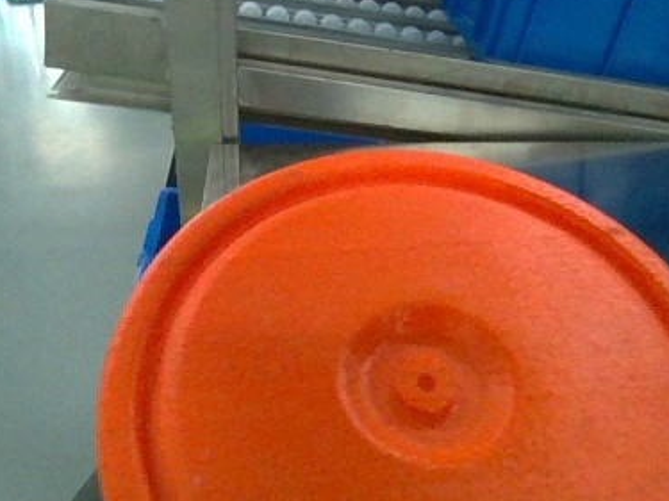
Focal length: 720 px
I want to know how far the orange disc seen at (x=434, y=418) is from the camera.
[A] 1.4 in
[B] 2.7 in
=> [B]
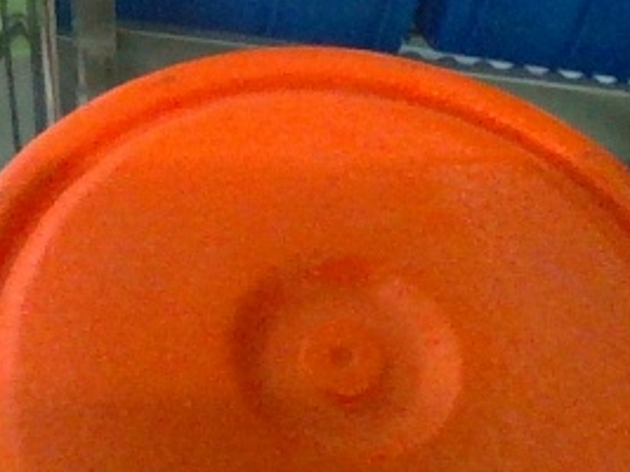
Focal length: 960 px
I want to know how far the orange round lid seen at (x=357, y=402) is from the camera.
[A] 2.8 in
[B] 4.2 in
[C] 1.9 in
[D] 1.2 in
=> [A]
